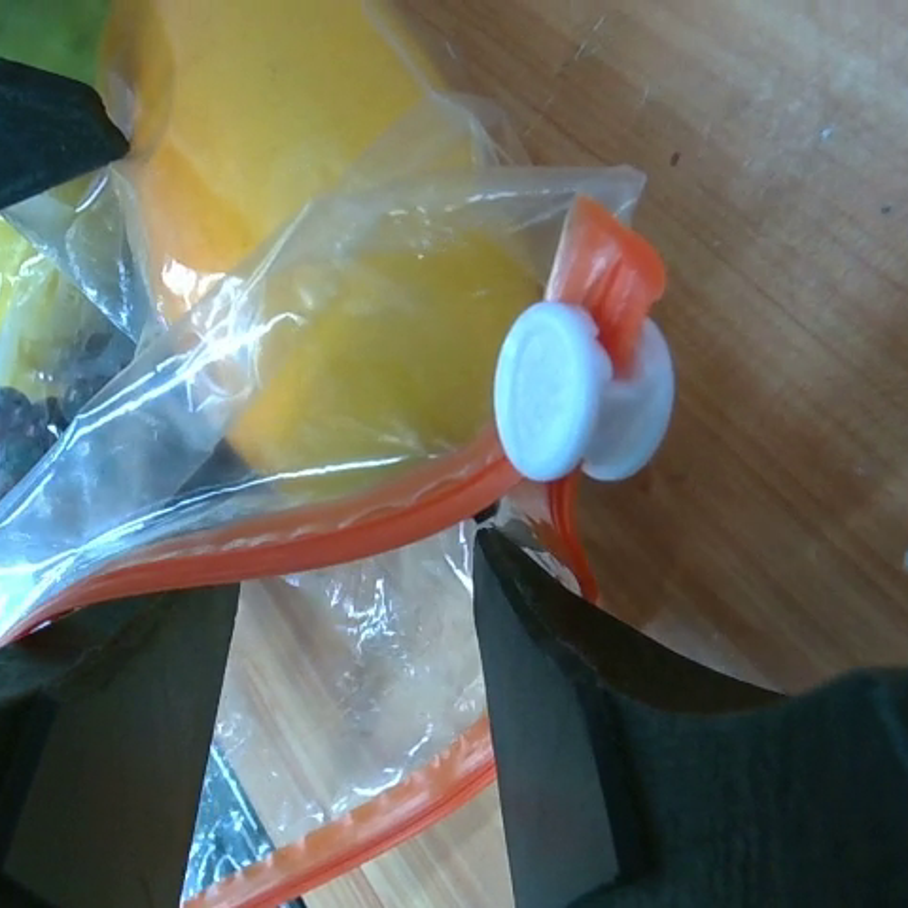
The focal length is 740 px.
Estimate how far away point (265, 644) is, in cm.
26.3
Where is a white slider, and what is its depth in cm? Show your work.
Position in the image: (566, 415)
Edges: (494, 392), (674, 392)
Apparent size = 674 − 494 = 180 px
Physical size ≈ 2.2 cm
Distance = focal length × physical size ÷ apparent size = 740 × 2.2 ÷ 180 = 9.0 cm
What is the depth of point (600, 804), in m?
0.064
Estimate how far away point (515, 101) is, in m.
0.126
